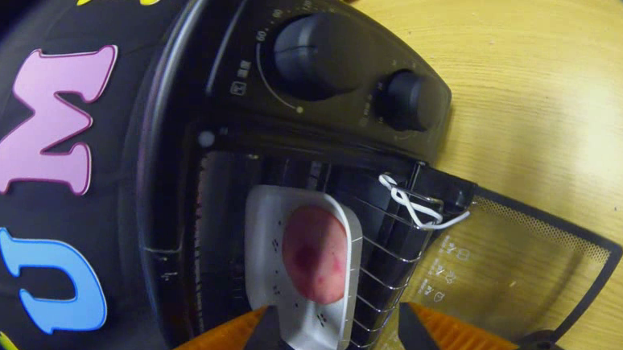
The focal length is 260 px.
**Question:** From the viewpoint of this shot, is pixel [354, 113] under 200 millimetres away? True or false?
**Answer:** true

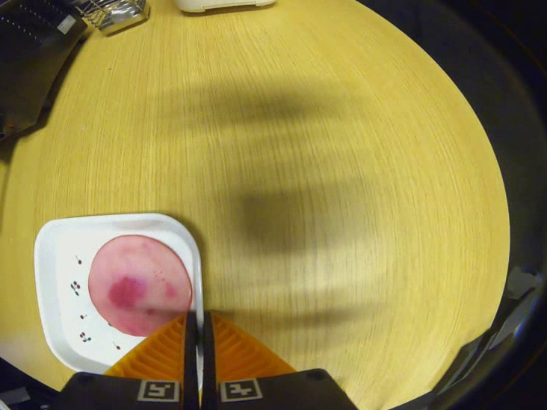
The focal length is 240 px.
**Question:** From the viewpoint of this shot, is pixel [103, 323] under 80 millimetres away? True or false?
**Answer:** false

